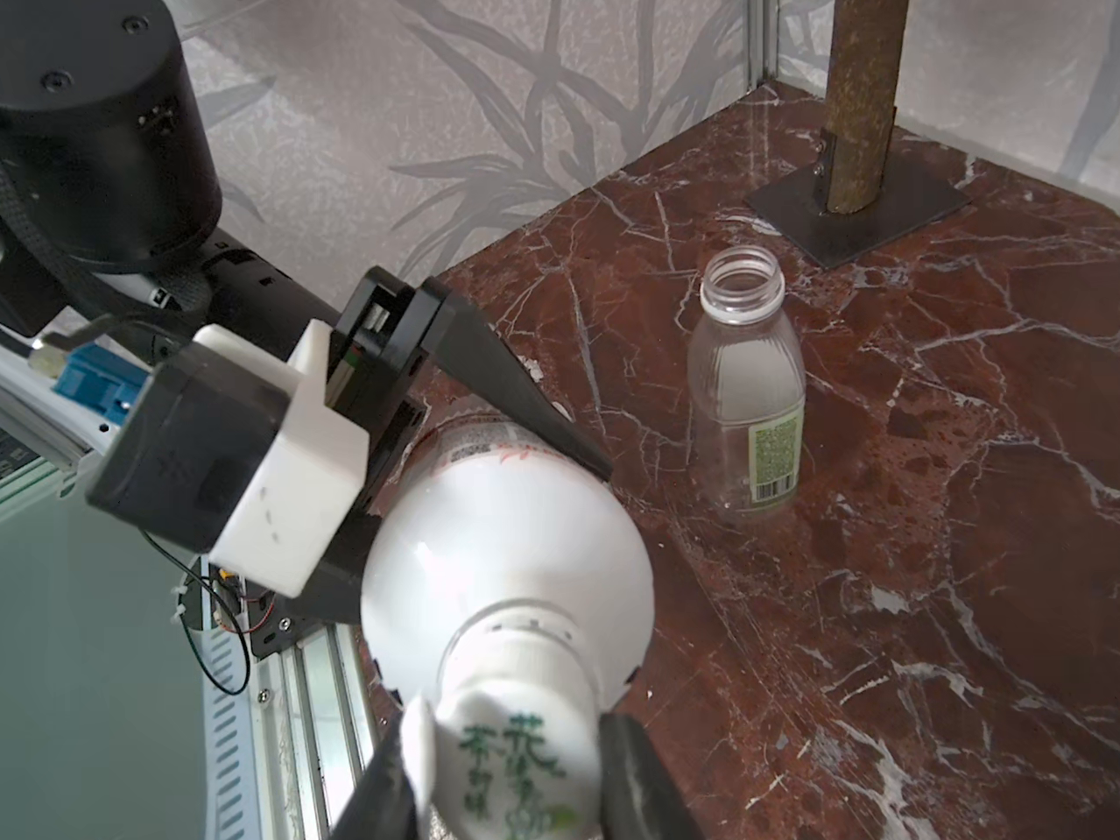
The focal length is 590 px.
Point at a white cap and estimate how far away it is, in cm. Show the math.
Pixel: (515, 711)
Edge pixels: (438, 738), (597, 738)
Apparent size = 597 − 438 = 159 px
True size ≈ 2.2 cm
Distance from the camera = focal length × true size ÷ apparent size = 590 × 2.2 ÷ 159 = 8.2 cm
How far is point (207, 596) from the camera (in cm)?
54.0
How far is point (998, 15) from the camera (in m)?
0.536
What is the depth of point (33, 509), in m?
0.706
